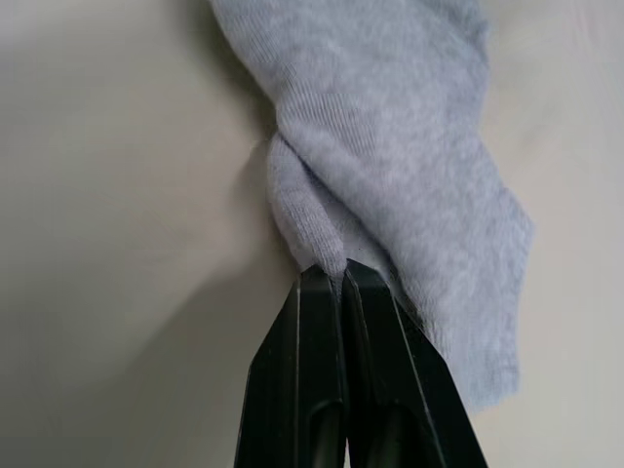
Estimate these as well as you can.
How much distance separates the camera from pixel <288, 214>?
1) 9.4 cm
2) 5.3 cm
1

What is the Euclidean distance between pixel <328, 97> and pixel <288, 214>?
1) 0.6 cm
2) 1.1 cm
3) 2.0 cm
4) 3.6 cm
4

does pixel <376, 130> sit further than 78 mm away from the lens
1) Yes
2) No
1

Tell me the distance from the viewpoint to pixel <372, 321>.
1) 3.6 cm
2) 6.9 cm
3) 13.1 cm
2

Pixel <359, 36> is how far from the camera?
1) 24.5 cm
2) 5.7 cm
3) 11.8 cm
3

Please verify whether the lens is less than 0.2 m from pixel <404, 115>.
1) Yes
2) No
1

